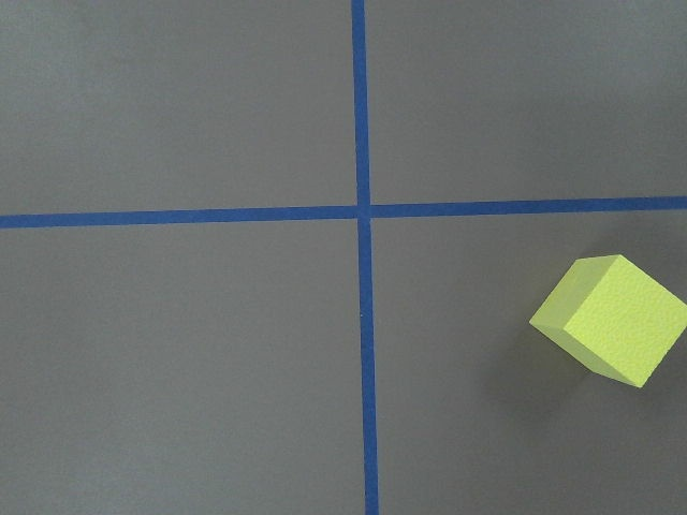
Kindly provide the distance between the surface at [470, 38] and the surface at [263, 287]. Give it in cm.
Answer:
around 24.9cm
how far the surface at [239, 74] from the surface at [415, 354]
Give it in cm.
Answer:
around 25.5cm
What distance is the surface at [327, 380] from the camera at, in cm?
Answer:
around 37.9cm
